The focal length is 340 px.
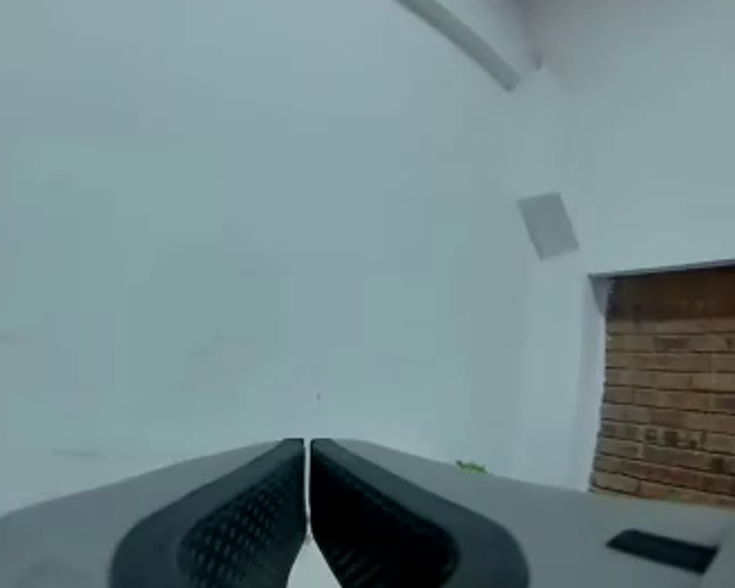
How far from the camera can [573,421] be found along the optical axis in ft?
3.178

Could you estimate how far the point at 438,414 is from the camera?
0.778 m

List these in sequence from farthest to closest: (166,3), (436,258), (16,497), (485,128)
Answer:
(485,128) → (436,258) → (166,3) → (16,497)

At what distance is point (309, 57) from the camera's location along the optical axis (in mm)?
595

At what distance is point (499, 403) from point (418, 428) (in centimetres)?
33.9

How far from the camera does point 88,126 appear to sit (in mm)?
345

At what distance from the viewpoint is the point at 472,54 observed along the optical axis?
0.996 m

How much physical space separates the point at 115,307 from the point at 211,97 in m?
0.374

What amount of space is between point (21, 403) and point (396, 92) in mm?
943

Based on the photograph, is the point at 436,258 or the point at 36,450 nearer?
the point at 36,450

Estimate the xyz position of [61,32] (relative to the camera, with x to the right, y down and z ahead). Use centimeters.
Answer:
(-45.2, -41.3, 30.0)

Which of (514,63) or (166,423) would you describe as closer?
(166,423)

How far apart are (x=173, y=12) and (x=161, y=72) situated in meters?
0.140

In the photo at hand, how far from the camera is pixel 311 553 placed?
474 mm

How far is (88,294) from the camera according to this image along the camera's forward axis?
352 millimetres

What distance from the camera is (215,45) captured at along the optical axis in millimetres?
468

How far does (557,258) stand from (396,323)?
0.714 m

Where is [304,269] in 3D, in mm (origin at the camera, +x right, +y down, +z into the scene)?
(-106, -42, 570)

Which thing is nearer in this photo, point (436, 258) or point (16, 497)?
point (16, 497)

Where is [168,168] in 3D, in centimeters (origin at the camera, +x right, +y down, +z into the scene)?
(-29.1, -18.9, 42.5)

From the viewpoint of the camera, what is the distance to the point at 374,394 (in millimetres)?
656

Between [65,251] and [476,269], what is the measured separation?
34.90 inches

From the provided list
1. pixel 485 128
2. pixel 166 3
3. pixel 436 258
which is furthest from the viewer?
pixel 485 128
